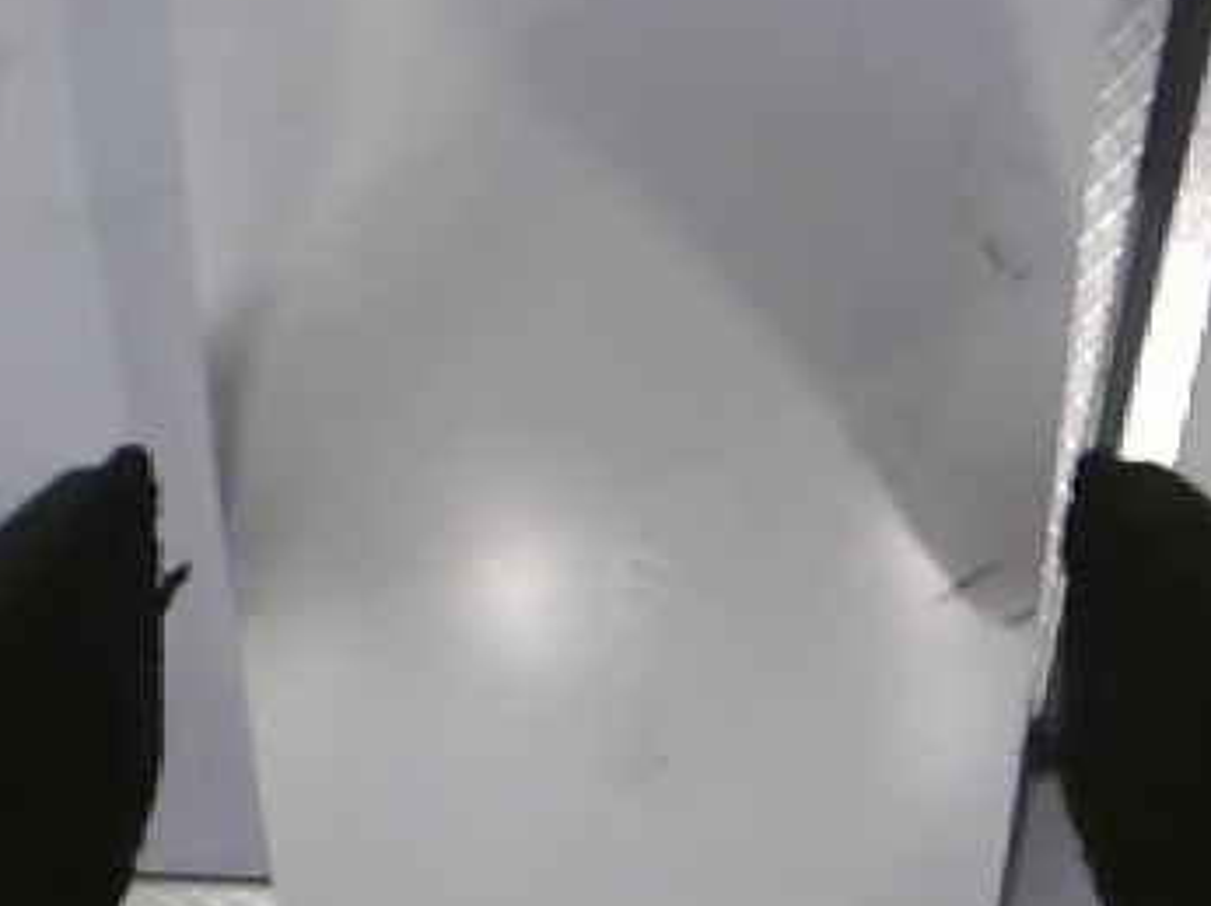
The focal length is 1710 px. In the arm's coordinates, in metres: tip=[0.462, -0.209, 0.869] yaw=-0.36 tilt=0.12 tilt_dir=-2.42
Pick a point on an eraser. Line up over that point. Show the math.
Eraser: pixel (631, 320)
Going straight down, the gripper lands at: (606, 516)
Error right in the image ≈ 0.002 m
Error up in the image ≈ 0.016 m
Image right, in the arm's axes = (cos(yaw), sin(yaw)) = (cos(-0.36), sin(-0.36)) = (0.936, -0.352)
Image up, in the arm's axes = (-sin(yaw), cos(yaw)) = (0.352, 0.936)
Move = error right * image right + error up * image up = 0.002 * (0.936, -0.352) + 0.016 * (0.352, 0.936) = (0.008, 0.014) m
Goal = tip + move = (0.462, -0.209) + (0.008, 0.014) = (0.470, -0.195) m
Distance to move = sqrt(0.008^2 + 0.014^2) = 0.016 m
Lined up before moving (within 0.02 m)? 0.016 < 0.02, so yes
